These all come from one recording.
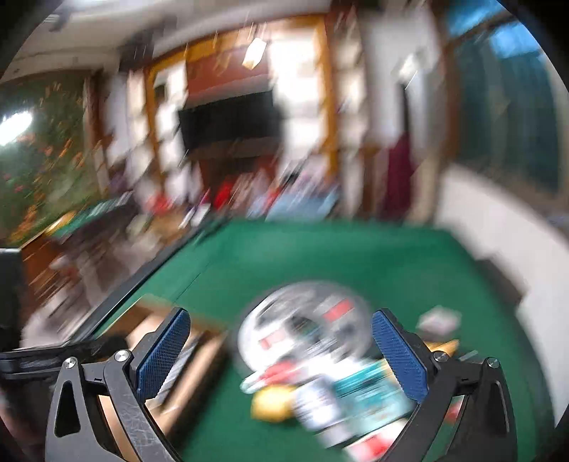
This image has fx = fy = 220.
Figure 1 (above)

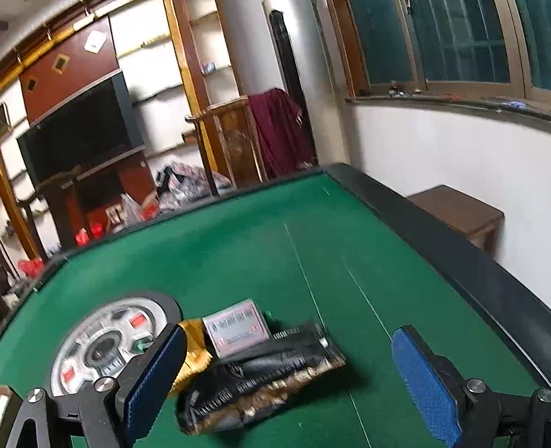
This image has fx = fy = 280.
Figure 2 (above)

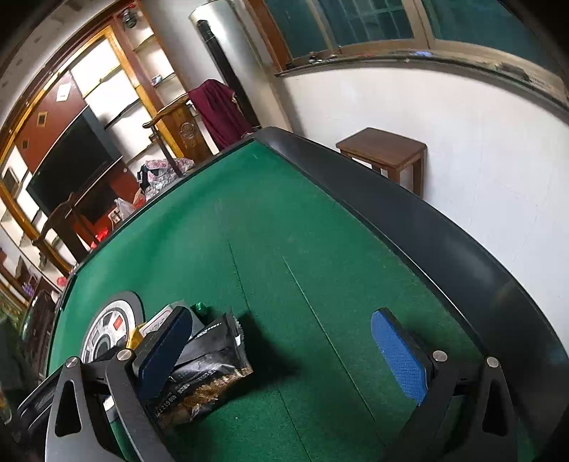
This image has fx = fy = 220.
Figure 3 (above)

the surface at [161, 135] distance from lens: 1.7m
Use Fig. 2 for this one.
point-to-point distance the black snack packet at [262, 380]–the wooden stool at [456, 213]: 1.0m
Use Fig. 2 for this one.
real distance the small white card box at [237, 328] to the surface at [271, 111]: 1.1m
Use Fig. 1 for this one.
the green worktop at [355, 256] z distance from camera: 0.5m
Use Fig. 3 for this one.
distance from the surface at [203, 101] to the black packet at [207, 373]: 1.1m
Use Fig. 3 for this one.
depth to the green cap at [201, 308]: 0.2m
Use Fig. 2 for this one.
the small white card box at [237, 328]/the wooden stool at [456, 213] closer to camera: The small white card box
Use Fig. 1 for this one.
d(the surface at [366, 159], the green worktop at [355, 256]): 0.9m
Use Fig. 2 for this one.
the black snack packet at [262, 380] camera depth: 0.2m
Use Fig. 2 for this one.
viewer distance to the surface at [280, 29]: 1.6m
